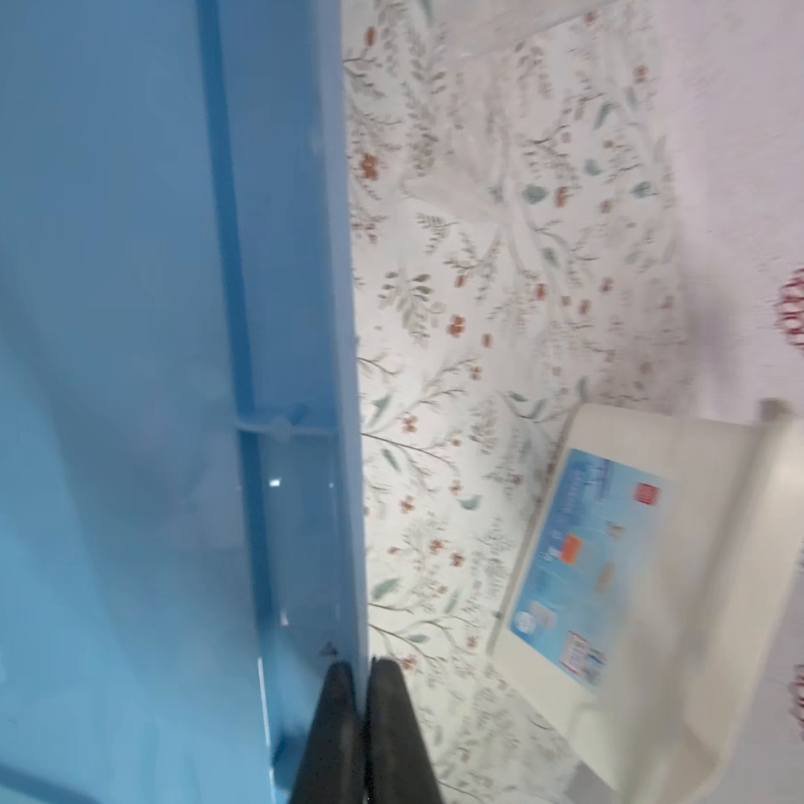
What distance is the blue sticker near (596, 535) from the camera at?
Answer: Approx. 43.7 centimetres
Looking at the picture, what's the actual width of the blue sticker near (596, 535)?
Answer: Approx. 9.2 centimetres
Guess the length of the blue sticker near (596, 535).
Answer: Approx. 18.1 centimetres
